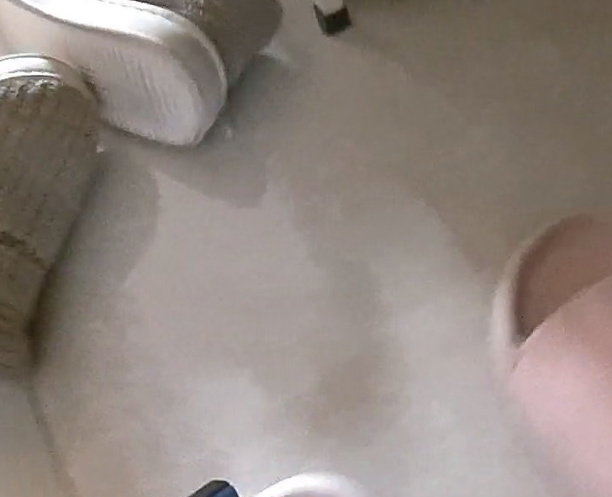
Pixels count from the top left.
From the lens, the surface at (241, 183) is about 36.8 centimeters away.
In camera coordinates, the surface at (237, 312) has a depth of 33.4 centimeters.
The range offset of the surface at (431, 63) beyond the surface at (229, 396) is 6.4 centimeters.
